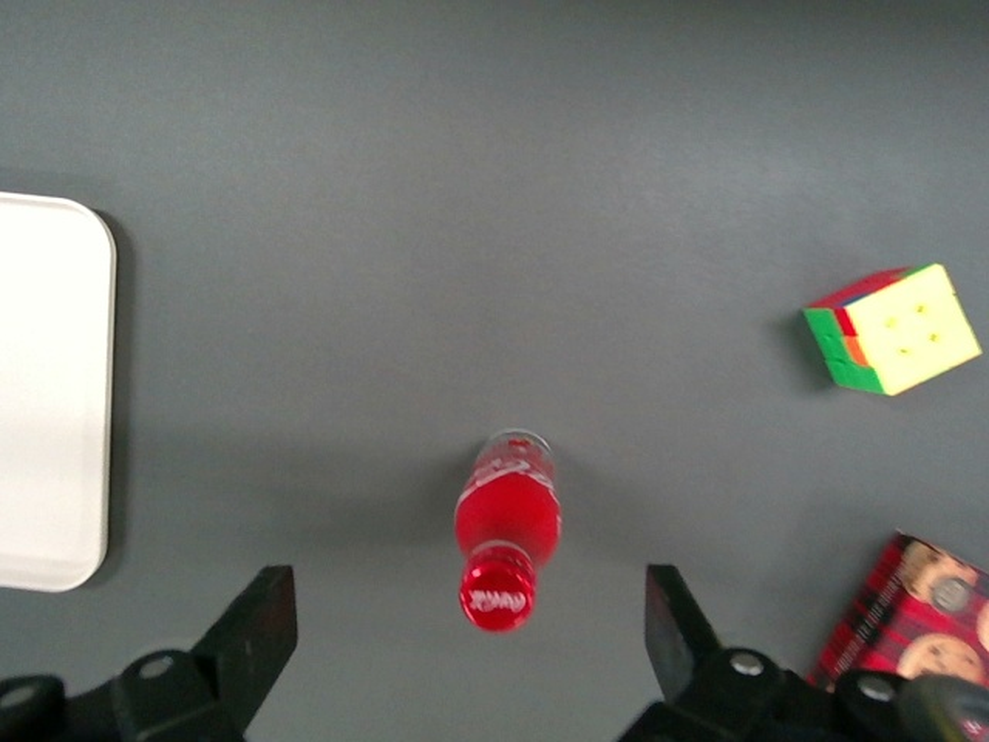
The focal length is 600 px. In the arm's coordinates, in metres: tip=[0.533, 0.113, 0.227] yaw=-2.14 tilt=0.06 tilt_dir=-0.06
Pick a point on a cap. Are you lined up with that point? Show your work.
Cap: at (499, 572)
Spot straight below the gripper: (500, 423)
Gap right in the picture ≈ 0.006 m
Gap up in the picture ≈ -0.027 m
Picture right, in the arm's axes = (cos(yaw), sin(yaw)) = (cos(-2.14), sin(-2.14)) = (-0.539, -0.842)
Picture up, in the arm's axes = (-sin(yaw), cos(yaw)) = (0.842, -0.539)
Move = gap right × picture right + gap up × picture up = 0.006 × (-0.539, -0.842) + (-0.027) × (0.842, -0.539) = (-0.026, 0.010) m
Goal = tip + move = (0.533, 0.113) + (-0.026, 0.010) = (0.507, 0.123) m
Length of the move = √((-0.026)² + 0.010²) = 0.028 m
Lined up (within 0.02 m)? 0.028 ≥ 0.02, so no
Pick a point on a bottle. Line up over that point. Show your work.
Bottle: at (506, 518)
Spot straight below the gripper: (500, 423)
Gap right in the picture ≈ 0.007 m
Gap up in the picture ≈ -0.020 m
Picture right, in the arm's axes = (cos(yaw), sin(yaw)) = (cos(-2.14), sin(-2.14)) = (-0.539, -0.842)
Picture up, in the arm's axes = (-sin(yaw), cos(yaw)) = (0.842, -0.539)
Move = gap right × picture right + gap up × picture up = 0.007 × (-0.539, -0.842) + (-0.020) × (0.842, -0.539) = (-0.021, 0.005) m
Goal = tip + move = (0.533, 0.113) + (-0.021, 0.005) = (0.512, 0.118) m
Length of the move = √((-0.021)² + 0.005²) = 0.022 m
Already lined up (within 0.02 m)? 0.022 ≥ 0.02, so no
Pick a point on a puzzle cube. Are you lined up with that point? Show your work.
Puzzle cube: at (893, 328)
Spot straight below the gripper: (500, 423)
Gap right in the picture ≈ 0.224 m
Gap up in the picture ≈ 0.060 m
Picture right, in the arm's axes = (cos(yaw), sin(yaw)) = (cos(-2.14), sin(-2.14)) = (-0.539, -0.842)
Picture up, in the arm's axes = (-sin(yaw), cos(yaw)) = (0.842, -0.539)
Move = gap right × picture right + gap up × picture up = 0.224 × (-0.539, -0.842) + 0.060 × (0.842, -0.539) = (-0.070, -0.221) m
Goal = tip + move = (0.533, 0.113) + (-0.070, -0.221) = (0.463, -0.108) m
Length of the move = √((-0.070)² + (-0.221)²) = 0.232 m
Lined up (within 0.02 m)? 0.232 ≥ 0.02, so no
